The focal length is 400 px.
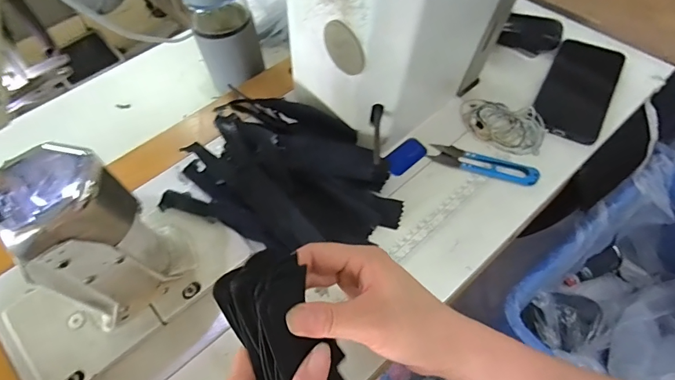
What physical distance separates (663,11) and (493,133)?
1.139 ft

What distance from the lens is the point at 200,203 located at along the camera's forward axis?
39.4cm

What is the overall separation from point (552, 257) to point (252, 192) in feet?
1.42

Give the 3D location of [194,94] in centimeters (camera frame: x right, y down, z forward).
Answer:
(-19.1, -12.7, 54.1)

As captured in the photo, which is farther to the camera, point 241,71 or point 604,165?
point 241,71

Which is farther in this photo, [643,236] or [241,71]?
[643,236]

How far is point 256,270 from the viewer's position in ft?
0.78

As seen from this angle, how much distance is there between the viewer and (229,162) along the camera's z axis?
402 millimetres

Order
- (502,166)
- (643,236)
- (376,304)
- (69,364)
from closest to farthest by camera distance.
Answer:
(376,304), (69,364), (502,166), (643,236)

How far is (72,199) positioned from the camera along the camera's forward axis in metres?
0.23

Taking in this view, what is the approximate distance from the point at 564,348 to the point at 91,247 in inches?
26.76

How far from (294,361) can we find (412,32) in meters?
0.24

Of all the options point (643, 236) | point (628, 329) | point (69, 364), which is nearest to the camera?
point (69, 364)

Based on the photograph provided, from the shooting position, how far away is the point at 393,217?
40.5cm

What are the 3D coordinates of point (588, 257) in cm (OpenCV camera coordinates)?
(43.8, 11.7, 69.7)

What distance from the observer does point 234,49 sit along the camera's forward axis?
48.1 cm

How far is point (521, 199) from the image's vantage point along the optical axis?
41.4 centimetres

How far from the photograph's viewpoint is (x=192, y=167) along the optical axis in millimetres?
421

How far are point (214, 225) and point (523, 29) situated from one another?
48.6cm

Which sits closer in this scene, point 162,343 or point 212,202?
point 162,343

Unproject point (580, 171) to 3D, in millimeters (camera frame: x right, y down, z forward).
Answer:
(260, -20, 430)

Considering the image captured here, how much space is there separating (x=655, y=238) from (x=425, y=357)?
69.6 cm

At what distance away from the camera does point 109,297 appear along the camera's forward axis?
304mm
